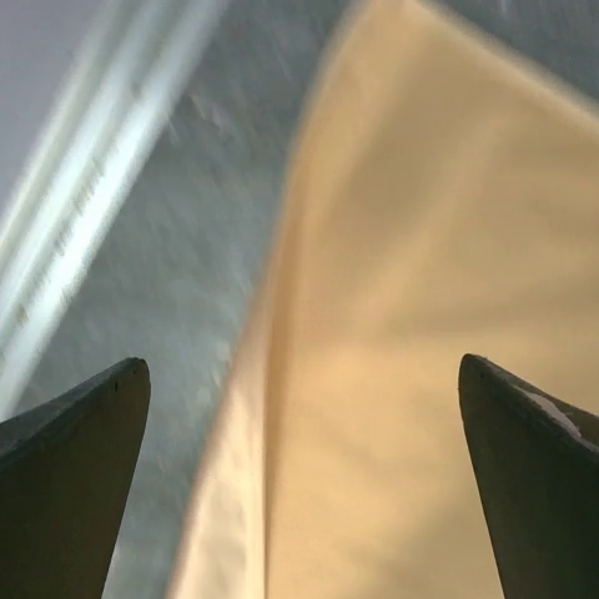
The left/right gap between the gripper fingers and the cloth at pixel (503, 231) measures 0.093 m right.
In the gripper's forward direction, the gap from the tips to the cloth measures 0.103 m.
